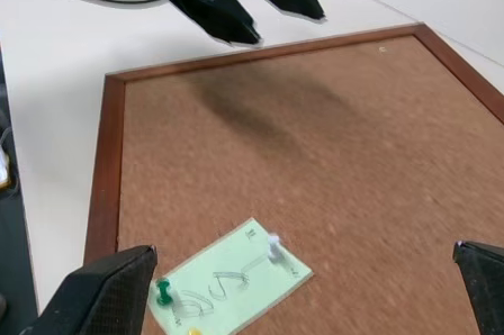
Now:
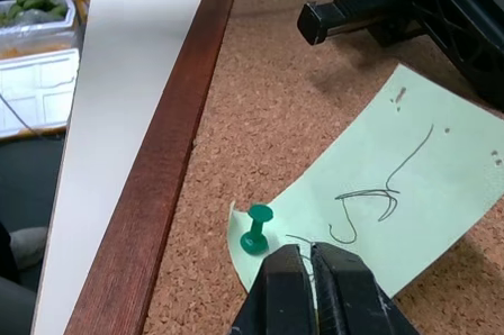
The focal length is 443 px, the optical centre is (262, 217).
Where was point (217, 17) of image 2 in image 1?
[114, 130]
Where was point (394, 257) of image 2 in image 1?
[240, 291]
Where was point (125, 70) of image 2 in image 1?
[56, 185]
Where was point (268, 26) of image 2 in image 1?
[152, 131]
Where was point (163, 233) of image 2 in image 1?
hidden
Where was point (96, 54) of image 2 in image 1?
[30, 175]
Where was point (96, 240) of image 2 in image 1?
hidden
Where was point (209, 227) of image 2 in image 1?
hidden
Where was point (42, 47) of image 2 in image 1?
out of view
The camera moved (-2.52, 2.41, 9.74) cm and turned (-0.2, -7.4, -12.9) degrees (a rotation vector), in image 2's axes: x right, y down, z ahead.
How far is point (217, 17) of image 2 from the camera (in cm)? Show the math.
Match in image 1: (114, 130)
Lens distortion: small
Without the rotation = (114, 130) rotated by (0.2, 7.4, 12.9) degrees = (197, 107)
Disparity in y = 107 - 17 = 90 px
Pixels from centre = 107 - 217 = -110 px
Depth = (focal length * move down - pixels from centre * move ahead) / disparity = (443 * 2.41 - (-110) * 9.74) / 90 = (1067.63 - (-1071.4)) / 90 = 2139.03 / 90 = 23.8 cm
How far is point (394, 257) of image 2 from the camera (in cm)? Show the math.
Match in image 1: (240, 291)
Lens distortion: small
Without the rotation = (240, 291) rotated by (0.2, 7.4, 12.9) degrees = (281, 289)
Disparity in x = 281 - 394 = -113 px
Pixels from centre = 281 - 262 = 19 px
Depth = (focal length * move right - pixels from centre * move ahead) / disparity = (443 * (-2.52) - 19 * 9.74) / (-113) = (-1116.36 - 185.06) / (-113) = -1301.42 / (-113) = 11.5 cm
